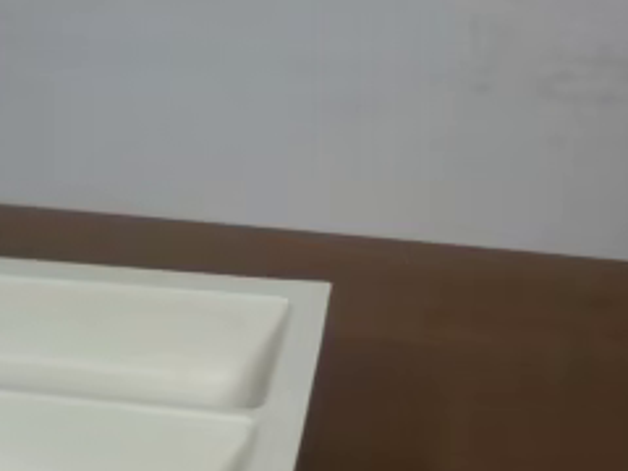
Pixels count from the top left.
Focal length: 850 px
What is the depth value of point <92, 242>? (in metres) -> 0.608 m
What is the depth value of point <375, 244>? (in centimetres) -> 62.1 cm
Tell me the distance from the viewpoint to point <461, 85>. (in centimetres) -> 58.9 cm
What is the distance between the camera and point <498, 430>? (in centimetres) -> 41.9 cm
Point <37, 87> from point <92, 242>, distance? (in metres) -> 0.125 m
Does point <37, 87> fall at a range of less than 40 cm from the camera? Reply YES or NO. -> NO
